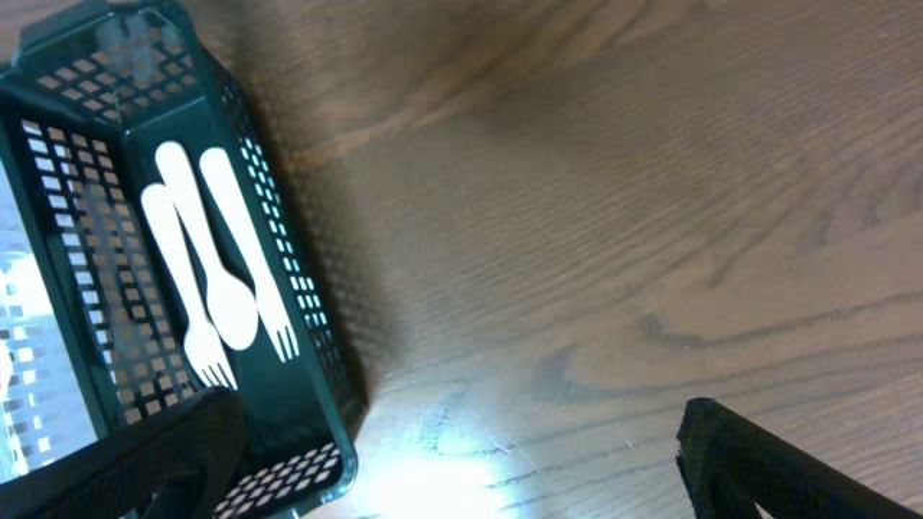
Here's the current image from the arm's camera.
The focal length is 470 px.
Give the depth of the black basket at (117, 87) relative to the camera. (in millimetres) Just the number. 303
I'm aiming for the black basket: left or right from here? left
In the wrist-mounted camera's frame, is an up or a down shift needed to point at the black basket? up
